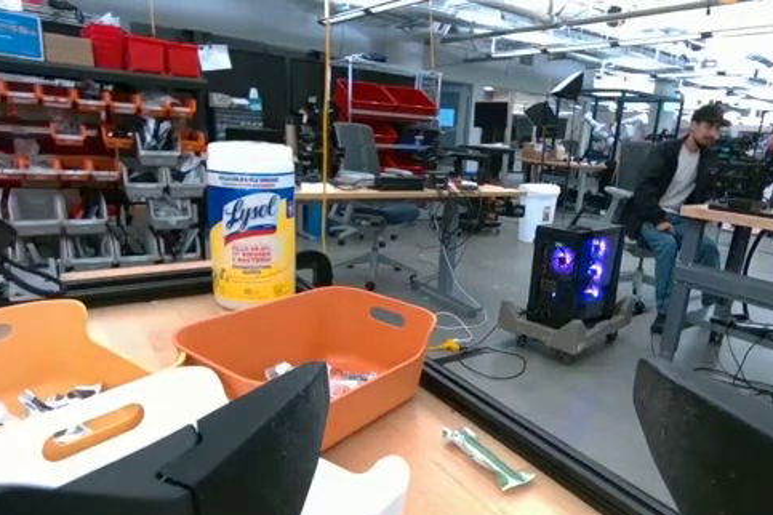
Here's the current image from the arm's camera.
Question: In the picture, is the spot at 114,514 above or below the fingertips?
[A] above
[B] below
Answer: [B] below

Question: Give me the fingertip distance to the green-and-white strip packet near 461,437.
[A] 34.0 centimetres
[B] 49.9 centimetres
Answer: [A] 34.0 centimetres

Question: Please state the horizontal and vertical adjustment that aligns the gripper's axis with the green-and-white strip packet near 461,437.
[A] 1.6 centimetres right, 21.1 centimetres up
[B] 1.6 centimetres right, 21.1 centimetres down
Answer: [B] 1.6 centimetres right, 21.1 centimetres down

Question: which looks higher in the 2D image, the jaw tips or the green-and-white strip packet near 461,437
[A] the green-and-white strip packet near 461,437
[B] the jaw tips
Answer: [B] the jaw tips

